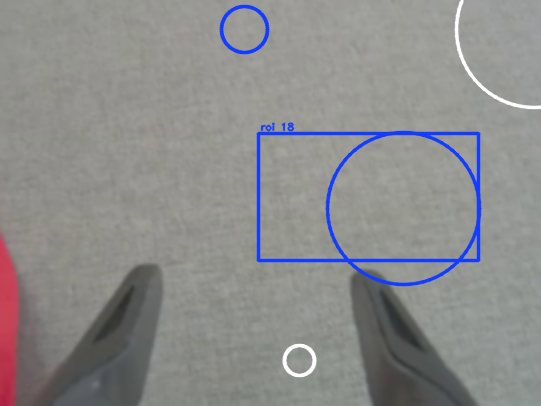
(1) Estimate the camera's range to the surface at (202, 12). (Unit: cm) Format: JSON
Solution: {"answer_cm": 24.3}
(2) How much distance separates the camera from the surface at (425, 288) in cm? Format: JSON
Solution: {"answer_cm": 17.1}
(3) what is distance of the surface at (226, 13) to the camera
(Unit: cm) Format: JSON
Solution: {"answer_cm": 24.2}
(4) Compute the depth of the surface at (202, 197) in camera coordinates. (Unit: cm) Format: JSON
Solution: {"answer_cm": 18.5}
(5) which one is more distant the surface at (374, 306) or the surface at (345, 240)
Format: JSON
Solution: {"answer": "surface at (345, 240)"}
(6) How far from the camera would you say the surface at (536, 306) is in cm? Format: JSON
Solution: {"answer_cm": 16.9}
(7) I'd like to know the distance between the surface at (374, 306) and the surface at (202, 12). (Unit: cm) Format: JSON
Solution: {"answer_cm": 19.6}
